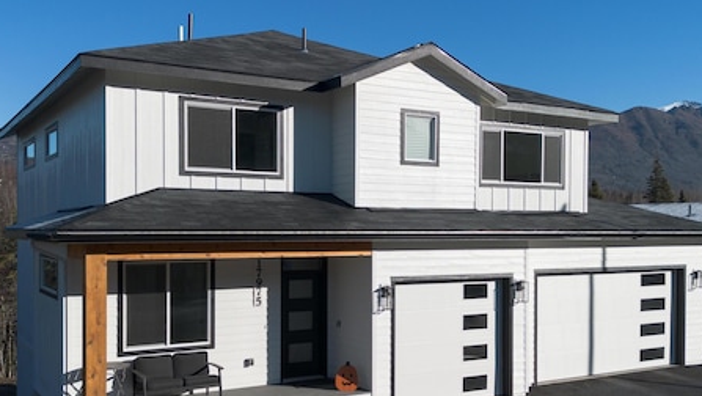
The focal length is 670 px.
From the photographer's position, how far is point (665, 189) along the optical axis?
2788 inches

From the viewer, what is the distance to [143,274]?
1048cm

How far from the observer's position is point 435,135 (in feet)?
40.1

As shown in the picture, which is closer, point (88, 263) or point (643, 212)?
point (88, 263)

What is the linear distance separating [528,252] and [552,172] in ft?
8.59

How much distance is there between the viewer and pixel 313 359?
1156cm

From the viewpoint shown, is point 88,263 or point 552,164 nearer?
point 88,263

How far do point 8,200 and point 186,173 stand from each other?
46777 mm

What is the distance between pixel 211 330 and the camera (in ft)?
35.3

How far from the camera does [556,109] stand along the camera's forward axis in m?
13.7

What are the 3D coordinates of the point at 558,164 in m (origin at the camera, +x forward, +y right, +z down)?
(14.00, 4.40, -0.72)

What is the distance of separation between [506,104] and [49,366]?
30.6 feet

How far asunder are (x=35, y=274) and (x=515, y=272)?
891 centimetres

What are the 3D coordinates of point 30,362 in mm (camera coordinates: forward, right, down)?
(12803, -6066, 3120)

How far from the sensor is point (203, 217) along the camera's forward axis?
31.4ft

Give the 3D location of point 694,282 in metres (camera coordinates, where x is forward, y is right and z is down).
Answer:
(14.10, 7.49, 1.82)

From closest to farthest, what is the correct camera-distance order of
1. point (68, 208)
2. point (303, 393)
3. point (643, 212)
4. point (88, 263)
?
point (88, 263)
point (303, 393)
point (68, 208)
point (643, 212)

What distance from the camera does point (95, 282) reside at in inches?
336

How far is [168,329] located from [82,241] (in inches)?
109

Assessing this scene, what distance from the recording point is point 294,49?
569 inches

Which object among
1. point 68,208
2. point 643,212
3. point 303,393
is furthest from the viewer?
point 643,212

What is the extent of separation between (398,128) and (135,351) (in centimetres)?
572

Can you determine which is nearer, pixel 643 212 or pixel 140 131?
pixel 140 131
